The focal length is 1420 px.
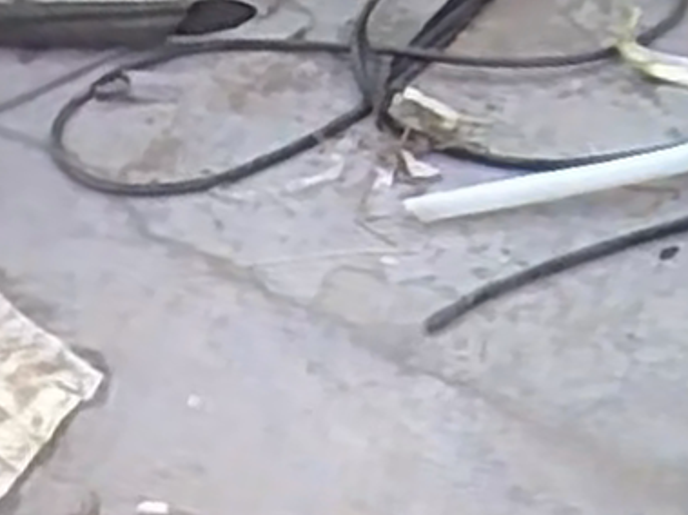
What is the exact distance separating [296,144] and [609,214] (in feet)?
0.733

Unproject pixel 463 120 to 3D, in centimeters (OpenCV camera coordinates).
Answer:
(8.5, -9.8, 102.2)

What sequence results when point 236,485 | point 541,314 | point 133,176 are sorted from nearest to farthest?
point 236,485 → point 541,314 → point 133,176

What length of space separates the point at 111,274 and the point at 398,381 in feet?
0.652

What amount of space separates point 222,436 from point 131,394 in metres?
0.063

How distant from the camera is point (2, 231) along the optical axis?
0.945 m

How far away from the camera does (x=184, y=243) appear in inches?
36.79

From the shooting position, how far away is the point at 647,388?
0.834 metres

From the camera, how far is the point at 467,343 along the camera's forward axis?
2.819ft

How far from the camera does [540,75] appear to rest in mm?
1070

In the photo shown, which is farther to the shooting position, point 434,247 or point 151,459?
point 434,247

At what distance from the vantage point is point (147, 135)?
1.031 meters

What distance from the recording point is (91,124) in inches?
40.85

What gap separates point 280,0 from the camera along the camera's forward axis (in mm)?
1164

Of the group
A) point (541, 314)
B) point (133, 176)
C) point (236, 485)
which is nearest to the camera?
point (236, 485)

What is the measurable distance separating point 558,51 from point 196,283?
35.9cm

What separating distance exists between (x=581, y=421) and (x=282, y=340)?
0.183 meters

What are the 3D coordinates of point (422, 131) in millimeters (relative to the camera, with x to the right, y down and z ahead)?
(55, -89, 1006)

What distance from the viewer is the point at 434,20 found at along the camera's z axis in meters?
1.132

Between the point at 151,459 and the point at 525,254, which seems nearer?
the point at 151,459

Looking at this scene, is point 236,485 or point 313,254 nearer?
point 236,485

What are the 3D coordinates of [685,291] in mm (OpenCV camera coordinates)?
(210, 20, 896)

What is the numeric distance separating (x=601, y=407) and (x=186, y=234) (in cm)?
29.4
